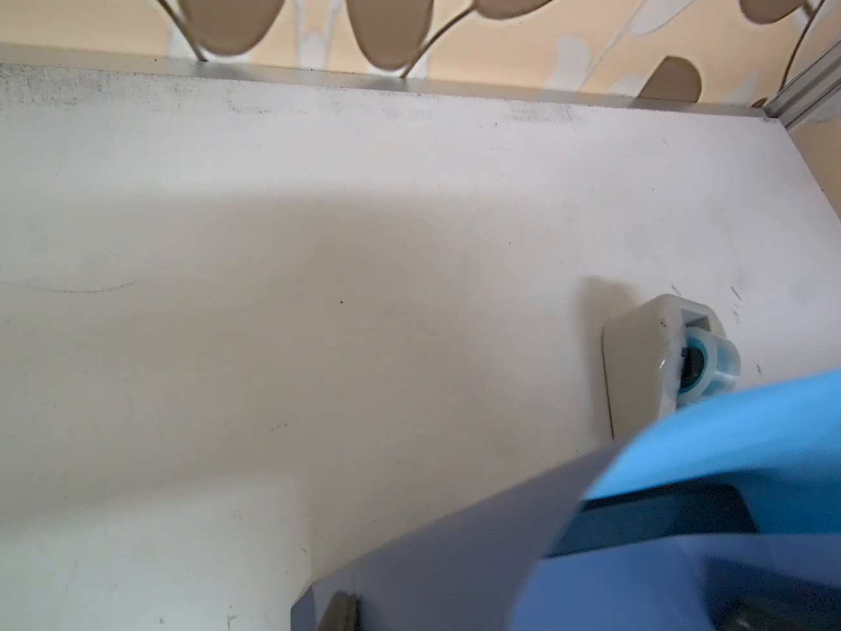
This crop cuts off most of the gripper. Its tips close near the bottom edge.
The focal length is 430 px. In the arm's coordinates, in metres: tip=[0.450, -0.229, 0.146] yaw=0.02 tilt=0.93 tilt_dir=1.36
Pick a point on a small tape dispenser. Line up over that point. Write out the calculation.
Small tape dispenser: at (672, 360)
Where the gripper would land: (312, 597)
Error right in the image: about 0.203 m
Error up in the image: about 0.121 m
Image right, in the arm's axes = (cos(yaw), sin(yaw)) = (cos(0.02), sin(0.02)) = (1.000, 0.020)
Image up, in the arm's axes = (-sin(yaw), cos(yaw)) = (-0.020, 1.000)
Move = error right * image right + error up * image up = 0.203 * (1.000, 0.020) + 0.121 * (-0.020, 1.000) = (0.201, 0.125) m
Goal = tip + move = (0.450, -0.229) + (0.201, 0.125) = (0.651, -0.104) m
Distance to move = sqrt(0.201^2 + 0.125^2) = 0.237 m
Lined up before moving (within 0.02 m)? 0.237 >= 0.02, so no
